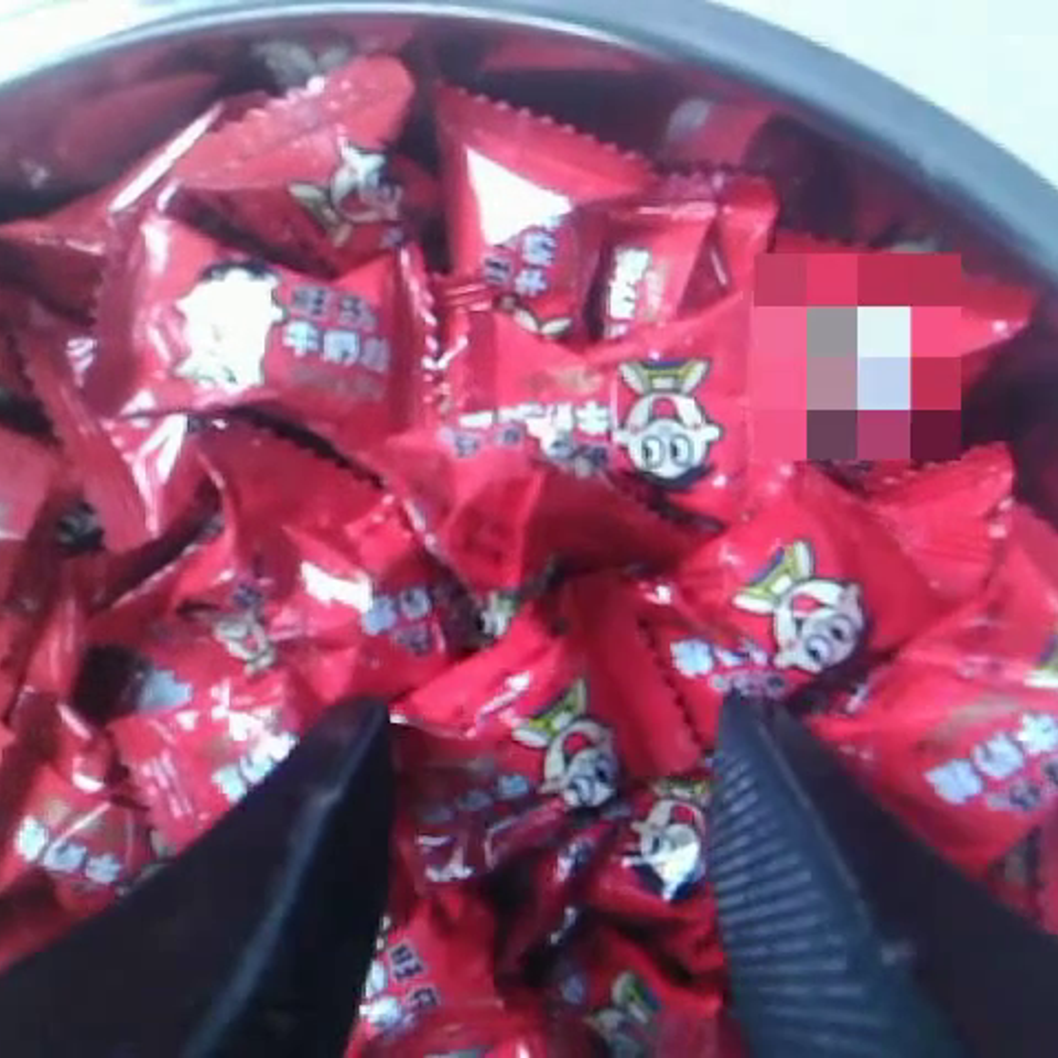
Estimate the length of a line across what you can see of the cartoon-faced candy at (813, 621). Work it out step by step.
Actual size ≈ 1.4 cm
Edges: (761, 573), (850, 656)
Size in pixels = √((850 − 761)² + (656 − 573)²) = 122 px
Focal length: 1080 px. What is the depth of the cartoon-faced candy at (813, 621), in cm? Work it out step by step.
Distance = focal length × actual size ÷ size in pixels = 1080 × 1.4 ÷ 122 = 12.4 cm
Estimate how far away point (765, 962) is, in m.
0.097
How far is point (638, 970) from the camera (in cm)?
12.6
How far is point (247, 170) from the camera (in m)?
0.133
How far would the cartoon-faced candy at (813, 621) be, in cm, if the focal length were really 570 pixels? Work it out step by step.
Distance = focal length × actual size ÷ size in pixels = 570 × 1.4 ÷ 122 = 6.5 cm
